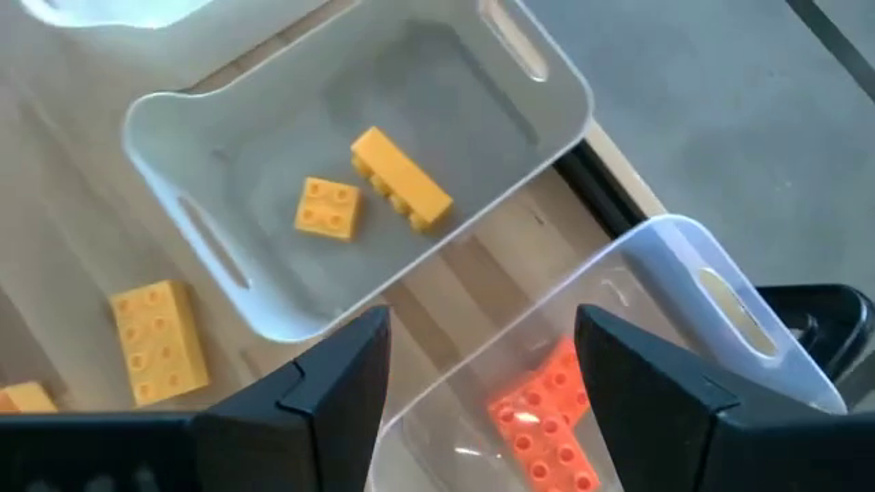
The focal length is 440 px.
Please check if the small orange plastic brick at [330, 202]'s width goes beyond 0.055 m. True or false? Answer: false
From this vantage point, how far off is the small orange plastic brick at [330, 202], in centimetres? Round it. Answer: 26
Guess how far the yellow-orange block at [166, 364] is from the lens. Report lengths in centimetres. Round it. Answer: 24
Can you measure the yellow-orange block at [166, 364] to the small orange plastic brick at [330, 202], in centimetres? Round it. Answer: 13
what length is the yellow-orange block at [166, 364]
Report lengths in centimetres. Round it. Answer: 6
